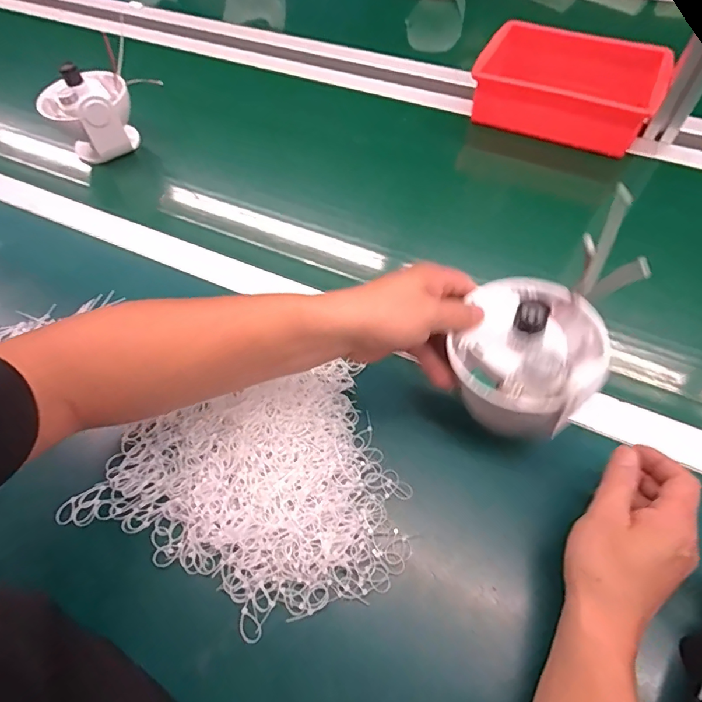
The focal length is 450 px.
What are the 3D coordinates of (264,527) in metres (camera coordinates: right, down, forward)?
(-0.069, 0.141, 0.361)

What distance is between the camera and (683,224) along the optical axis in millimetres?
642

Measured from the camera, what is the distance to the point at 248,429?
15.63 inches

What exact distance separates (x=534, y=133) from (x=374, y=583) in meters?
0.628

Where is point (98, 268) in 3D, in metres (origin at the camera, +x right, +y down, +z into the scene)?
(-0.319, -0.104, 0.572)

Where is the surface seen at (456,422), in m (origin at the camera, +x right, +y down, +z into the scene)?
(0.101, 0.068, 0.433)

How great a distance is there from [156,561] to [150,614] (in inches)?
1.48

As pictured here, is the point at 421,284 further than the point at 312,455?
No

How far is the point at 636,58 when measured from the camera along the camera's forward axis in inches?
25.05

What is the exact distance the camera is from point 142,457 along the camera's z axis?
41.5 cm

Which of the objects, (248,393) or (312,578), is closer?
(312,578)

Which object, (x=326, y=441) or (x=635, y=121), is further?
(x=635, y=121)

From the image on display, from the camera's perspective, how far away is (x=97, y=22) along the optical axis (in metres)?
0.933

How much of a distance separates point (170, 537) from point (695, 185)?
0.774 metres

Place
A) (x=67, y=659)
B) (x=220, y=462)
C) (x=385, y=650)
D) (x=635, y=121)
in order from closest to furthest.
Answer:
1. (x=67, y=659)
2. (x=385, y=650)
3. (x=220, y=462)
4. (x=635, y=121)

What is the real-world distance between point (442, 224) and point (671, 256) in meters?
0.335

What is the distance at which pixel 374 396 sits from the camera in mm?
445

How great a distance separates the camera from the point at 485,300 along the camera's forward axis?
0.383 m

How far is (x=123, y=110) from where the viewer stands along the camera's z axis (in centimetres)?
62.7

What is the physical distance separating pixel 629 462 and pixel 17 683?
0.405m

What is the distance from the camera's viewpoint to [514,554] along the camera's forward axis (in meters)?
0.365

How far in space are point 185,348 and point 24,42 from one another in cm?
122.6

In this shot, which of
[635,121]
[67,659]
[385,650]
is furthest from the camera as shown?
[635,121]
